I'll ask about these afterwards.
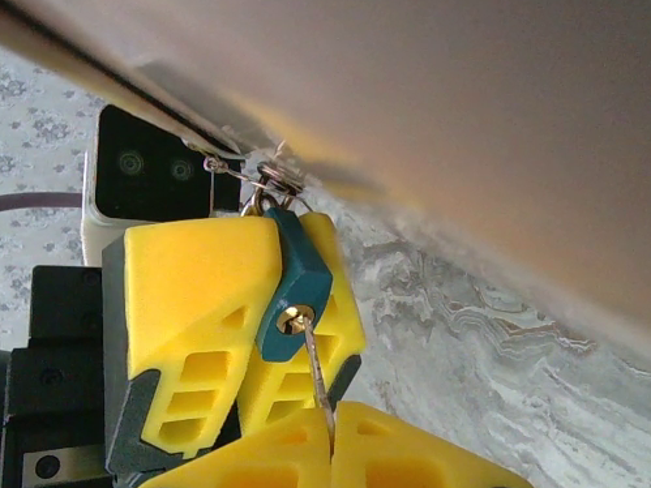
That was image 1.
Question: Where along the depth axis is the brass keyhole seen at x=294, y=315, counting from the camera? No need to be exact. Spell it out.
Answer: Eleven centimetres

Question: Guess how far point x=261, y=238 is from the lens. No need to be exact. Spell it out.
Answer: Ten centimetres

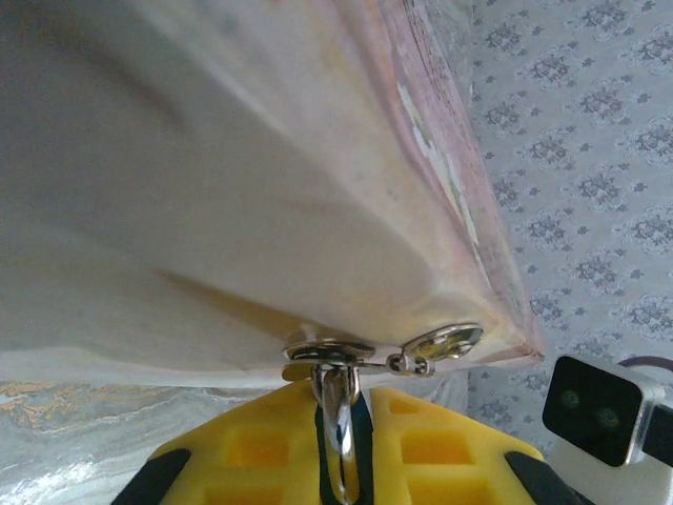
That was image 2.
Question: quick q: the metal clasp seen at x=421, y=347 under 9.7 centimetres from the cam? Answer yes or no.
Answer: Yes

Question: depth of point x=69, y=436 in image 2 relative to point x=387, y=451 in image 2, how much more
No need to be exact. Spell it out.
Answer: Eight centimetres

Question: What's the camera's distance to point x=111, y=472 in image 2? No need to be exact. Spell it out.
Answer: Fifteen centimetres

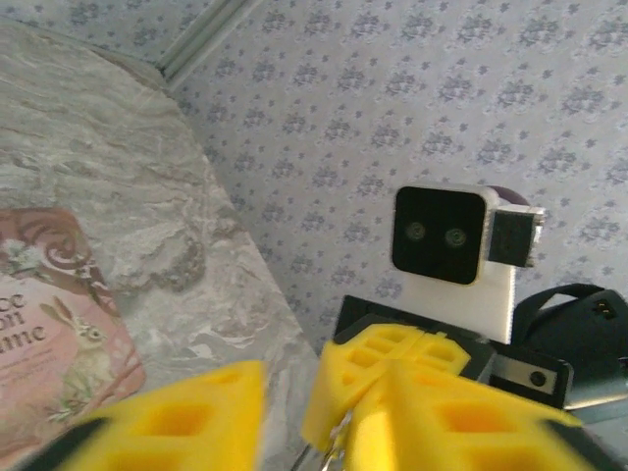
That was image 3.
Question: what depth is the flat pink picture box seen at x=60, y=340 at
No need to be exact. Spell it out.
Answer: Twenty-nine centimetres

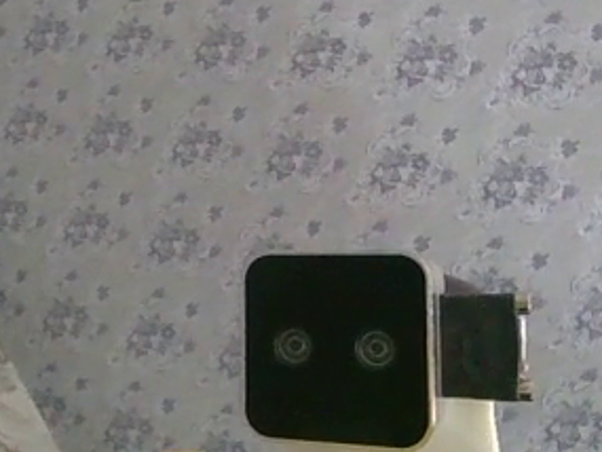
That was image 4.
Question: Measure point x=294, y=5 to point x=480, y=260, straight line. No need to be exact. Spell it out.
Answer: Twenty-six centimetres

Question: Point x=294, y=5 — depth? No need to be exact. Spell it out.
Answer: Sixty-nine centimetres

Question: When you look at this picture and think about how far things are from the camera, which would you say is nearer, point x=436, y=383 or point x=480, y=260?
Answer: Point x=436, y=383

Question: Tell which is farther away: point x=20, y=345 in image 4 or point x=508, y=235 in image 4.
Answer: Point x=20, y=345 in image 4

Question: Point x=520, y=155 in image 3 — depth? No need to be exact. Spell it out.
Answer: Fifty-eight centimetres

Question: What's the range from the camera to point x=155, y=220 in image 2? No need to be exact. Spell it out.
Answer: Five centimetres

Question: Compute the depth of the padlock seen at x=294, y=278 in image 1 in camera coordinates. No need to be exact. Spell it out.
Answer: Ten centimetres

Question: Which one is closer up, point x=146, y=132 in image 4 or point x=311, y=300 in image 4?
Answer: Point x=311, y=300 in image 4

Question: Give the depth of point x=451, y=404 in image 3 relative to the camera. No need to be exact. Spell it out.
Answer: Seven centimetres

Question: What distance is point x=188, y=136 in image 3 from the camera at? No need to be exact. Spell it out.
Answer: Seventy-one centimetres

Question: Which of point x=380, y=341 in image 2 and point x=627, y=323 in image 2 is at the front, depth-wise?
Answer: Point x=380, y=341 in image 2

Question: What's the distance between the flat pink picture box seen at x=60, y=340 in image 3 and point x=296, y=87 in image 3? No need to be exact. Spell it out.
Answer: Fifty-six centimetres

